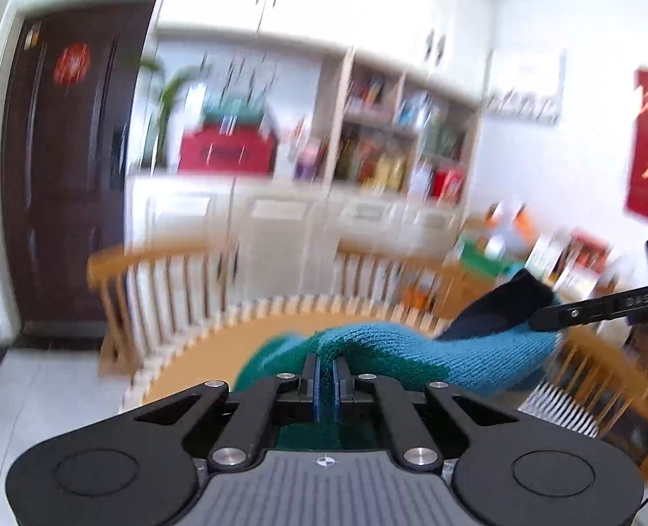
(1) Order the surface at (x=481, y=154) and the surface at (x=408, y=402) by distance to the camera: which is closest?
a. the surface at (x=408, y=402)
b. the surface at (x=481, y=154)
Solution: a. the surface at (x=408, y=402)
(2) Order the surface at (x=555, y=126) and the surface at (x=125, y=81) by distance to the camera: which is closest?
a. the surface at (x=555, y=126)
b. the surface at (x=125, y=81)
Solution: a. the surface at (x=555, y=126)
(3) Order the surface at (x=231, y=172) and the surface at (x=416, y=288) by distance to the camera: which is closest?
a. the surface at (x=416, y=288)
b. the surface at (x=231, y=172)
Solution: b. the surface at (x=231, y=172)
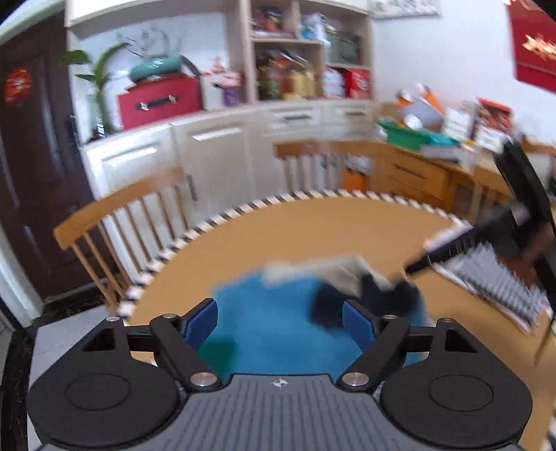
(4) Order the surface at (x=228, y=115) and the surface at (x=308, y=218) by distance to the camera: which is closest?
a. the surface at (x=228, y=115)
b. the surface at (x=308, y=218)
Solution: b. the surface at (x=308, y=218)
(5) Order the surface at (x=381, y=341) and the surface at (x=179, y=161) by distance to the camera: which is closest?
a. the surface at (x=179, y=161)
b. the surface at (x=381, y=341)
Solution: b. the surface at (x=381, y=341)
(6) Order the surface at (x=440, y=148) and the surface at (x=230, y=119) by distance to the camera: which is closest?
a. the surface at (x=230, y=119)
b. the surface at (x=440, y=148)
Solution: b. the surface at (x=440, y=148)
